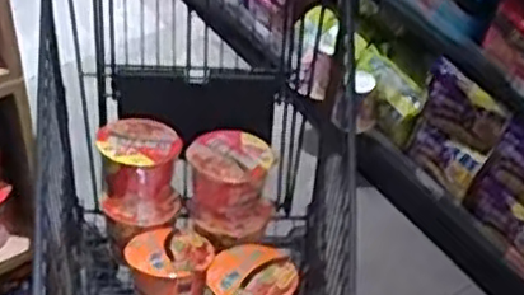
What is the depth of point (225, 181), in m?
1.197
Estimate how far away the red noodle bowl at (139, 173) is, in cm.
125.3
